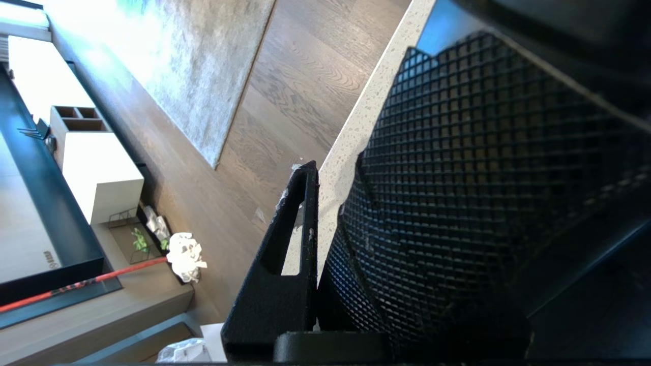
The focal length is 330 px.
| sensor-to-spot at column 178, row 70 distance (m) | 2.13 |
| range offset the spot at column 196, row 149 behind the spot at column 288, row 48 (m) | 0.65 |
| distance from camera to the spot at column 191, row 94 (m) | 2.10 |
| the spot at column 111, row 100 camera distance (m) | 2.84 |
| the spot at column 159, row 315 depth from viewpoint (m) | 2.38 |
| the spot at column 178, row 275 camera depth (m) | 2.45 |
